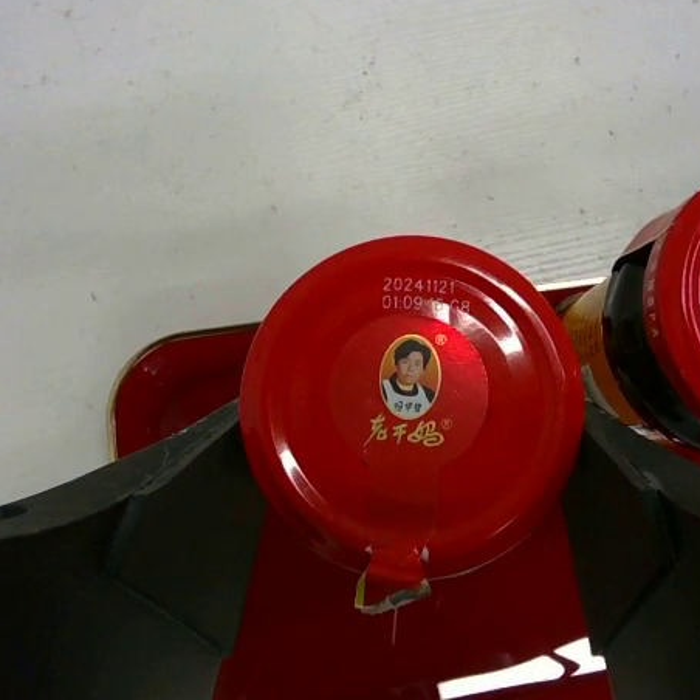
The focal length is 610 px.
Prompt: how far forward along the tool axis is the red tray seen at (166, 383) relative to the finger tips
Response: Looks like 5.3 cm.

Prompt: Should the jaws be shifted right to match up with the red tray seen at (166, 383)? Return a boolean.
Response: false

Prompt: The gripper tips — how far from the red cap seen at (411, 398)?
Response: 3.8 cm in a straight line.

